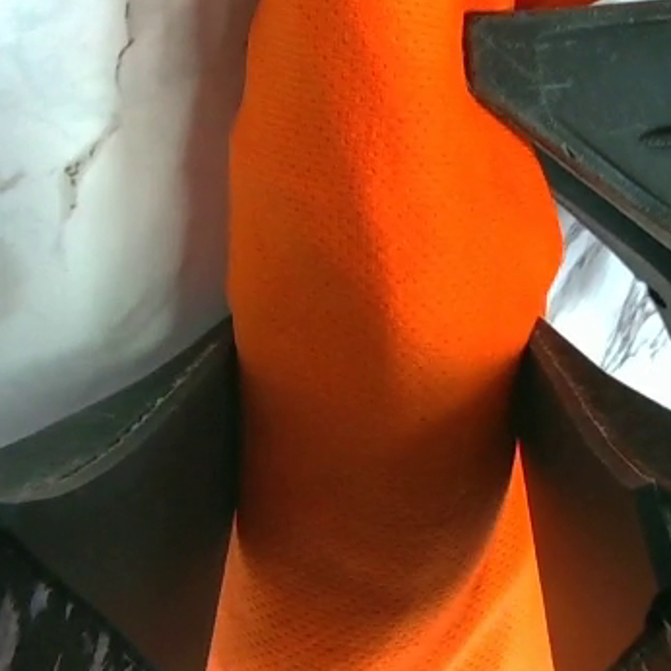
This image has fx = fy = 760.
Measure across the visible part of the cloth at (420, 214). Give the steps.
Actual size ≈ 5.7 cm
Opposite edges: (231, 182), (560, 238)
Size in pixels = √((560 - 231)² + (238 - 182)²) = 334 px
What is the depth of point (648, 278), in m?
0.173
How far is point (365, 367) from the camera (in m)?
0.114
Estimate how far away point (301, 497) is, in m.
0.120
